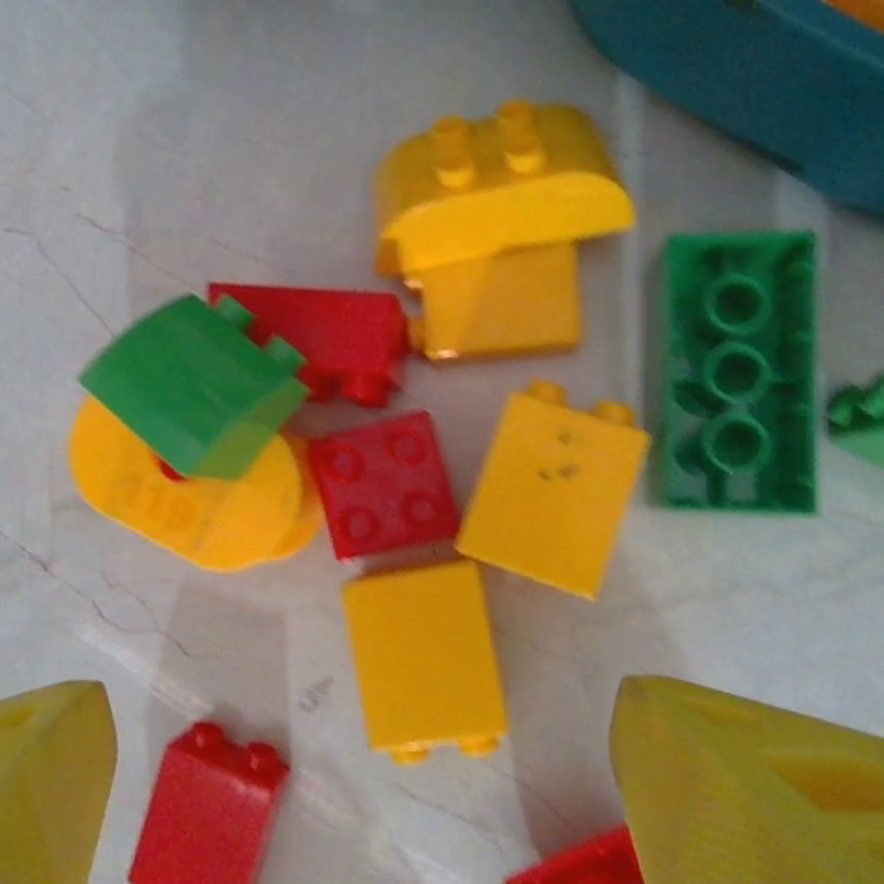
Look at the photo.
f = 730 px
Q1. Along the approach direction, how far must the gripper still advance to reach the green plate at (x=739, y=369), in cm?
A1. About 8.9 centimetres along the axis.

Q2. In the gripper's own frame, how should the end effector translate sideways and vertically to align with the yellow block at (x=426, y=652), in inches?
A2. You'd move 0.6 inches right and 1.6 inches down.

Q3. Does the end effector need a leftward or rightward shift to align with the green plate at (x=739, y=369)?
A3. Looks like right.

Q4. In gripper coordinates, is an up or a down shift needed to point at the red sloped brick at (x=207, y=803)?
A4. Shift down.

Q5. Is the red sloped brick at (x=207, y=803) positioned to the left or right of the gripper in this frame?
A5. Easy: left.

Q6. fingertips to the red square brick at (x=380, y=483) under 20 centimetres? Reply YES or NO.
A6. YES

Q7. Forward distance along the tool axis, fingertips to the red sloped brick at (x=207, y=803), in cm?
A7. Approximately 5.7 centimetres.

